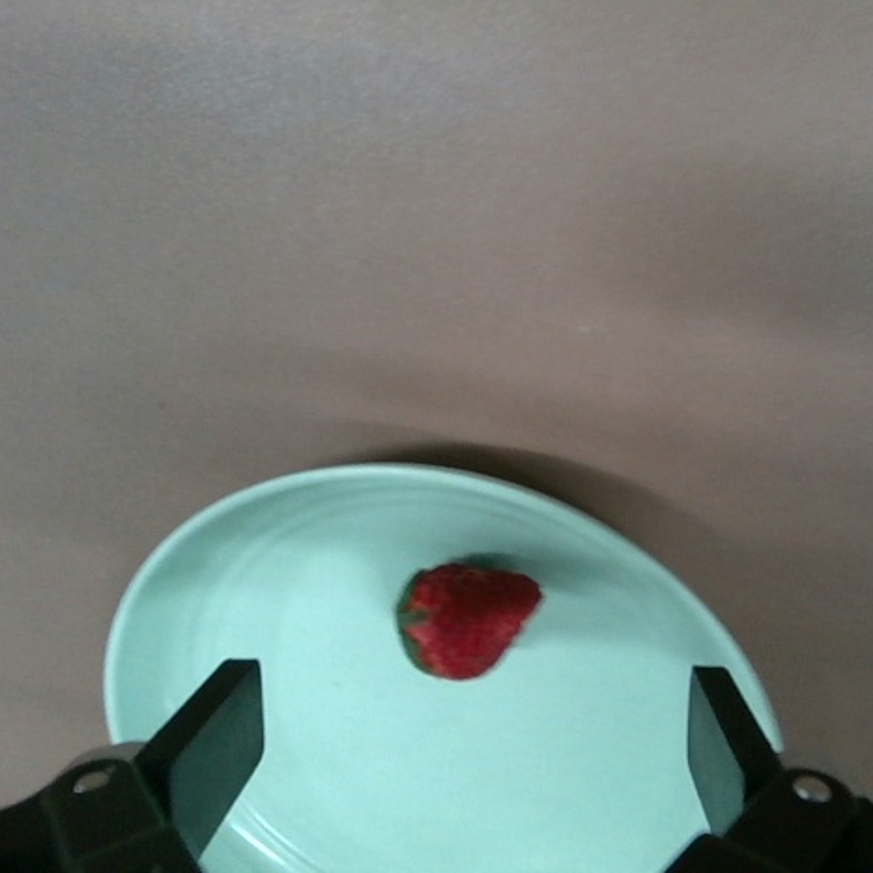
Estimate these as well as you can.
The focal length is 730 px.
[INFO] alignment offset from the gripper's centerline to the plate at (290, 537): 0.056 meters to the left / 0.028 meters up.
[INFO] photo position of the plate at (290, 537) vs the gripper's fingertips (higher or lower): Higher.
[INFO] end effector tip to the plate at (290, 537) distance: 0.078 meters.
